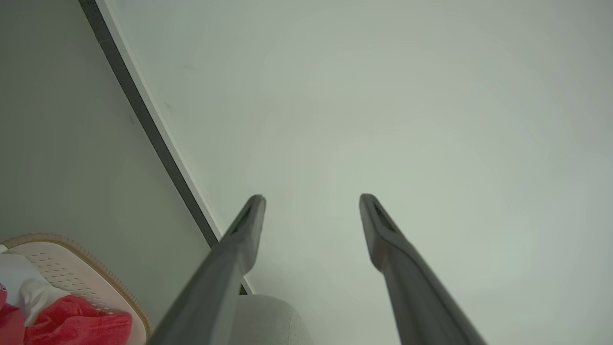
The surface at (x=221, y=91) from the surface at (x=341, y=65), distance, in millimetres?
291
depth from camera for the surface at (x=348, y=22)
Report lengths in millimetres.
477
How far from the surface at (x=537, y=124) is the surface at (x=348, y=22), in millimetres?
514
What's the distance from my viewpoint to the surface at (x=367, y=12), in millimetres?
465
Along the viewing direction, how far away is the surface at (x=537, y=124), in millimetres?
540
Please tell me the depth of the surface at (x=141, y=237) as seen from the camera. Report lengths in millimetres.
549
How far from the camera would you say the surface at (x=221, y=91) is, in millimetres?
568
